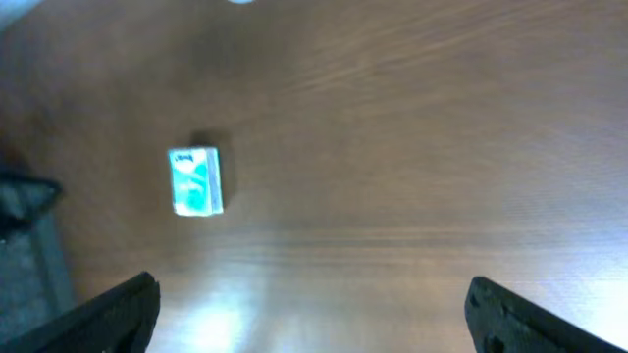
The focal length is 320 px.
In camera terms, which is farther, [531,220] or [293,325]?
[293,325]

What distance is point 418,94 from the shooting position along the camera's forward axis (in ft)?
0.859

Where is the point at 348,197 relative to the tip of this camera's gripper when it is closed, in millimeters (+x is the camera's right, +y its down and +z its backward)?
(35, -14, -204)

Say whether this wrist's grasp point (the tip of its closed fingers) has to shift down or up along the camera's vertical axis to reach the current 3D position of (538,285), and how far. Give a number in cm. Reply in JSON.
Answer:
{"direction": "down", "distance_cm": 5.1}

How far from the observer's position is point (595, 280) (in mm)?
229

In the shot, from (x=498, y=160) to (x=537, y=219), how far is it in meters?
0.052

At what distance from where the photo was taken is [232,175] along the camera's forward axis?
0.351 metres

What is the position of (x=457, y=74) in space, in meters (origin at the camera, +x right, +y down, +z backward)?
(0.115, -0.080, -0.248)

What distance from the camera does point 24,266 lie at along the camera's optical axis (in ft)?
1.576

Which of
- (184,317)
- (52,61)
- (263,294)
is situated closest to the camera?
(263,294)

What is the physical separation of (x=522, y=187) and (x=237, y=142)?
0.866 ft

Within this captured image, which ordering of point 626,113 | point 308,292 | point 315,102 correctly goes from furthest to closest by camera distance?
point 308,292
point 315,102
point 626,113

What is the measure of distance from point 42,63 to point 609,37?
65.4 centimetres

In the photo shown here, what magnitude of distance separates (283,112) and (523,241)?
0.769 ft

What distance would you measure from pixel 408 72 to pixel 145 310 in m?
0.249

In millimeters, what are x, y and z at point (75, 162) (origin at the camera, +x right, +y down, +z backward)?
(-350, -20, -467)

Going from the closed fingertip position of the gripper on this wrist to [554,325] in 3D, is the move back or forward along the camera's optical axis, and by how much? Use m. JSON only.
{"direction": "back", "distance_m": 0.030}

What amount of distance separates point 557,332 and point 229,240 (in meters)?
0.339

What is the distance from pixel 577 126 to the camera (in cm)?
22.2

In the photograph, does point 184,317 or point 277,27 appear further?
point 184,317

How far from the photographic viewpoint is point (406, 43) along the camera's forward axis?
0.260 meters

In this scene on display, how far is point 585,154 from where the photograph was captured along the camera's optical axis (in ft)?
0.728

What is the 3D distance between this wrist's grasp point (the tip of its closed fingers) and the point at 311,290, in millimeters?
249

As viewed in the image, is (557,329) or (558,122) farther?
(558,122)

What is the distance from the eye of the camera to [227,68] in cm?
33.5

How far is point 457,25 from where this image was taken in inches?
9.60

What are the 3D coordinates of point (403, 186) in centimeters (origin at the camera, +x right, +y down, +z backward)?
(8.0, 1.0, -27.7)
